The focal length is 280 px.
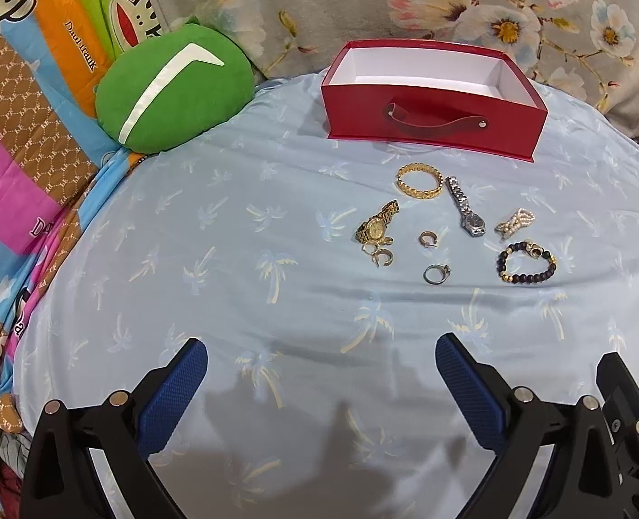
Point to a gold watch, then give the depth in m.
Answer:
(375, 226), 0.265 m

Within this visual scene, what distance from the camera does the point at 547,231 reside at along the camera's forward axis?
239mm

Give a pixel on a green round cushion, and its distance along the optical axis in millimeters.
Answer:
(173, 88), 427 millimeters

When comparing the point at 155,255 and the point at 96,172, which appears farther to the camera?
the point at 96,172

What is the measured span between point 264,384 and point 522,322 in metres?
0.222

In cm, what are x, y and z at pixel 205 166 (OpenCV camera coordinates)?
(-18.6, -15.0, 40.9)

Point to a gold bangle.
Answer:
[419,180]

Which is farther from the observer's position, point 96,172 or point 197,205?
point 96,172

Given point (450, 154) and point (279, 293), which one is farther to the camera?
point (450, 154)

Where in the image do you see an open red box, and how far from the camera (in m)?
(432, 115), 0.321 m

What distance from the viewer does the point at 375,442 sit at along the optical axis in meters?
0.161

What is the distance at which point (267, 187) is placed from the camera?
0.344 m

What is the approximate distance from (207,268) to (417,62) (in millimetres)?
544

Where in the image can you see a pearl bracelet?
(514, 222)

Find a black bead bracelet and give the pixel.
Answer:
(526, 261)

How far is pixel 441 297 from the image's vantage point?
220 millimetres

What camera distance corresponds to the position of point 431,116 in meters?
0.322

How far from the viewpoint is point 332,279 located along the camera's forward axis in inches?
9.76

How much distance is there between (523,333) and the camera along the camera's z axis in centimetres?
18.5

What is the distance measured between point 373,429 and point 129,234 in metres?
0.390

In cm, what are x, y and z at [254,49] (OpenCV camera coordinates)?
(-14.9, -48.3, 49.8)

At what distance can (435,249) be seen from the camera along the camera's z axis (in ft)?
0.821

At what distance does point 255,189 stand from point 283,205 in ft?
0.188
